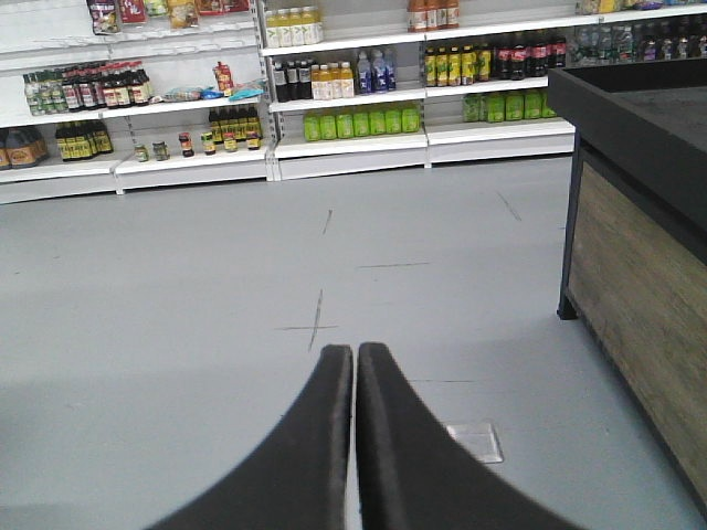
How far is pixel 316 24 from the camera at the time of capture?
9.700 feet

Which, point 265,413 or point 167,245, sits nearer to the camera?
point 265,413

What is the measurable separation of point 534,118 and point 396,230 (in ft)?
4.590

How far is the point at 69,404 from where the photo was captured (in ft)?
5.126

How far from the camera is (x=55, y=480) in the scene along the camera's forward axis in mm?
1315

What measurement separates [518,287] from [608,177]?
67.8 cm

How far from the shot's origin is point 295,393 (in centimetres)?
151.3

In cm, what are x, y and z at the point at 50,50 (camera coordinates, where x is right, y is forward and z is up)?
(-179.2, 328.5, 118.4)

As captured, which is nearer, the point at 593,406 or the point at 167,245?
the point at 593,406

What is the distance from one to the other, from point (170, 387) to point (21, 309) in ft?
2.977

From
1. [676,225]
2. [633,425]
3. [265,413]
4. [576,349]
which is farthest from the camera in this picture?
[576,349]

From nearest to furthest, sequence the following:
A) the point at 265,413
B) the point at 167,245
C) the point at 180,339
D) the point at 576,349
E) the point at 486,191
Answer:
1. the point at 265,413
2. the point at 576,349
3. the point at 180,339
4. the point at 167,245
5. the point at 486,191

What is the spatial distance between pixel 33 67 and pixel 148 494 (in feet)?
9.962

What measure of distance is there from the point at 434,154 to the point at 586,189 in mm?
1721

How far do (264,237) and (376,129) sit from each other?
1.163m

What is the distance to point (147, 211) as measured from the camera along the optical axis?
2.953m

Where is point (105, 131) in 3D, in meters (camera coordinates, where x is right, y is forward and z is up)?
(-1.551, 3.480, 0.737)

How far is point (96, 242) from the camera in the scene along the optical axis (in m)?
2.629

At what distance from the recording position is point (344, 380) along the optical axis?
9.7cm

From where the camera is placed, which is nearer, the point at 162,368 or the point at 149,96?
the point at 162,368

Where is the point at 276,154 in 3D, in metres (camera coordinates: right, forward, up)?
(-0.433, 3.184, 0.550)

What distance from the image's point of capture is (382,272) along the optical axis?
6.865 feet

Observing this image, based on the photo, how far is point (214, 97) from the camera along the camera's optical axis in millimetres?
3145
